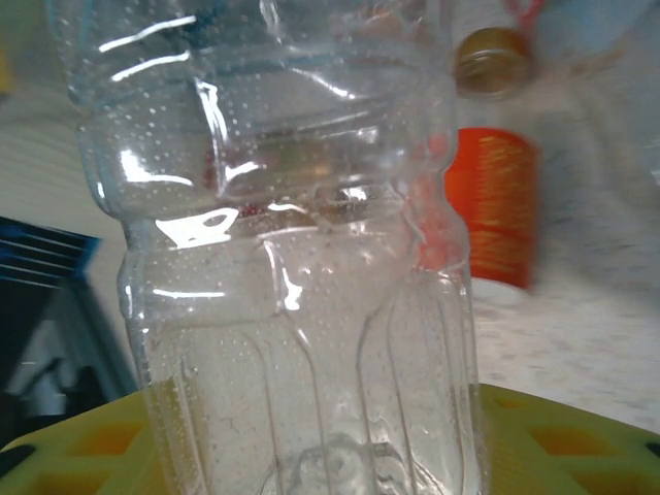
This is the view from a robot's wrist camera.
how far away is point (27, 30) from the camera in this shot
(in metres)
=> 0.273 m
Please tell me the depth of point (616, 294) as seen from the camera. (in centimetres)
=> 18.7 cm
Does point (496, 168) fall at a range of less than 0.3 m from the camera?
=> yes
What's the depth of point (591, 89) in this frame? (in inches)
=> 8.6 in
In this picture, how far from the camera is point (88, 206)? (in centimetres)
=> 36.6 cm
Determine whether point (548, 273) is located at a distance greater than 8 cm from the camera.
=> yes
